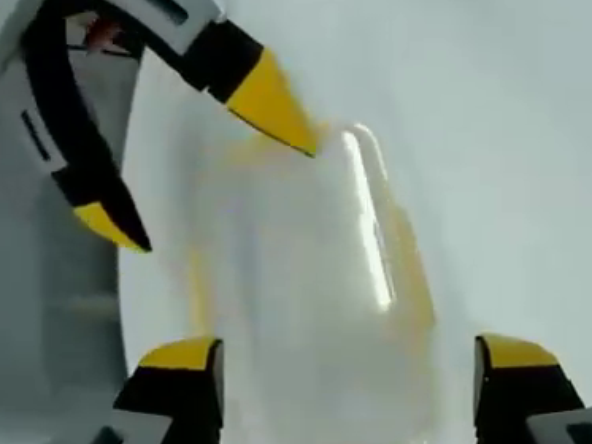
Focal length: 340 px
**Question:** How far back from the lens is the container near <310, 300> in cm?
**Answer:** The camera is 22.3 cm from the container near <310, 300>.

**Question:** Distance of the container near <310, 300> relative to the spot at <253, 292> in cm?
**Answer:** Roughly 4.3 cm.

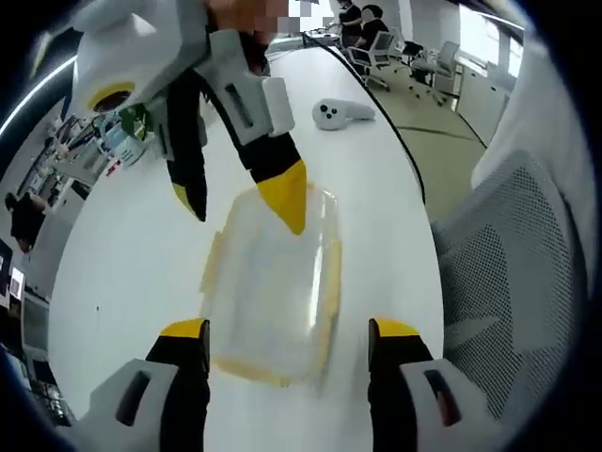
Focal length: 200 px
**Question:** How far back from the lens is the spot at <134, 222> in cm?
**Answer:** The camera is 33.3 cm from the spot at <134, 222>.

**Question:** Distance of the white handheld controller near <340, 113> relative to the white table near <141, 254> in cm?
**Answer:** Roughly 46.8 cm.

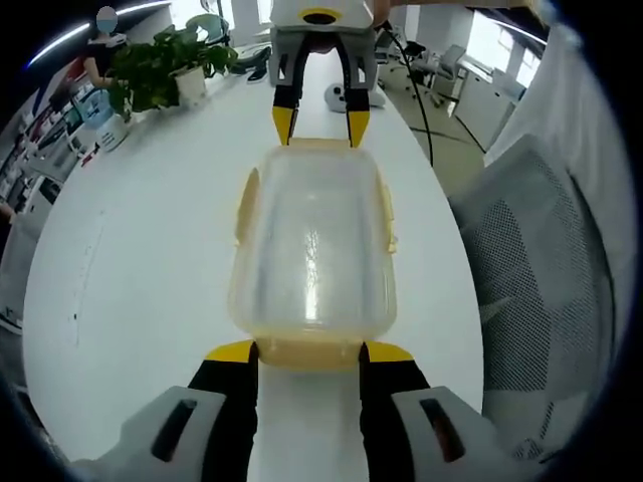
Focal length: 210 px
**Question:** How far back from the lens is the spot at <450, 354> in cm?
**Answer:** The camera is 16.7 cm from the spot at <450, 354>.

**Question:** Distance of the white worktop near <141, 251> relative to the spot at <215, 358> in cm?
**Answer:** Roughly 23.9 cm.

